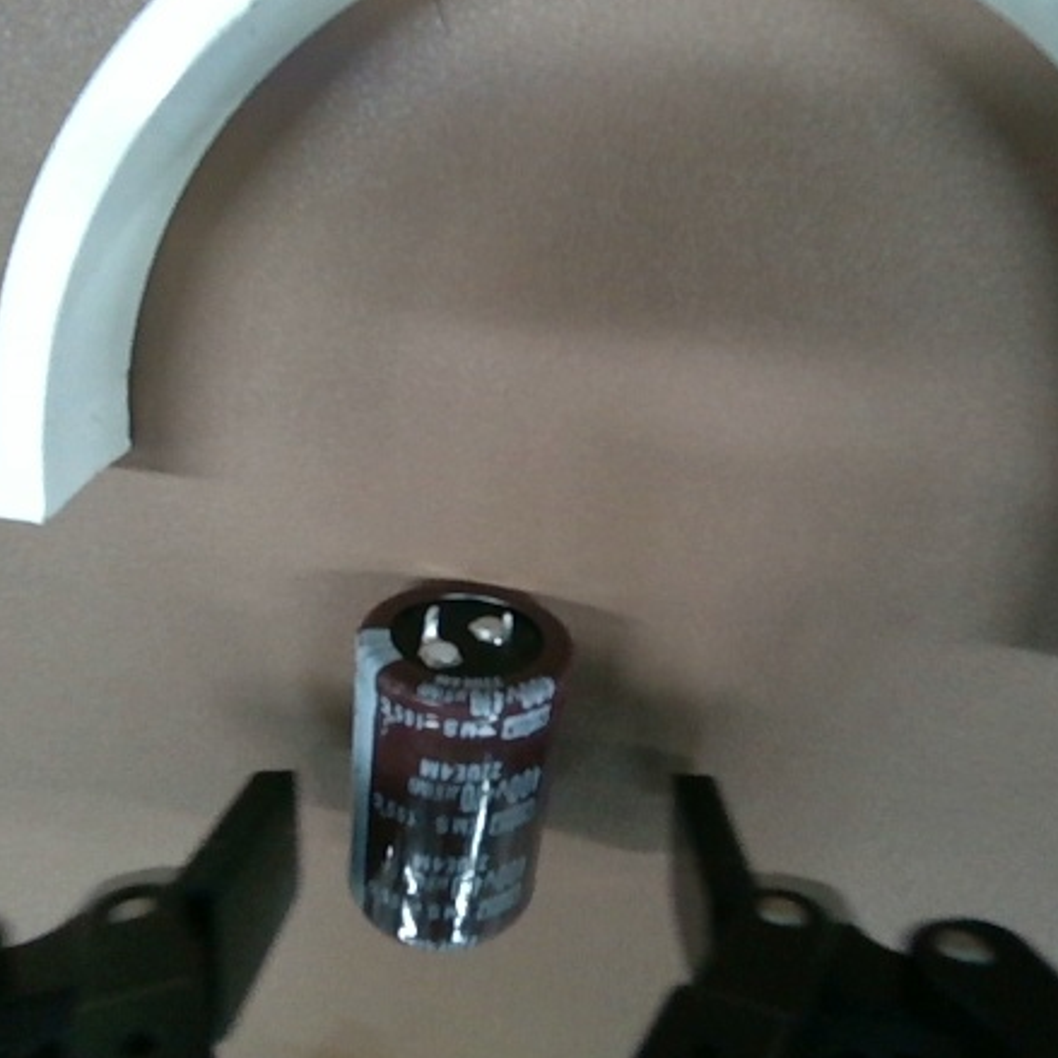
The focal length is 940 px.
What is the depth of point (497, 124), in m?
0.117
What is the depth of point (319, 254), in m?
0.126
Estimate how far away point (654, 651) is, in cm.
14.6
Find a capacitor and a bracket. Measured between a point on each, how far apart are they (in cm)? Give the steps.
Capacitor: at (456, 762), depth ≈ 12.2 cm
Bracket: at (75, 292), depth ≈ 11.0 cm
Offset across the image ≈ 7.3 cm
Depth offset = 12.2 - 11.0 = 1.2 cm
Distance = √(offset across the image² + depth offset²) = √(7.3² + 1.2²) = 7.4 cm
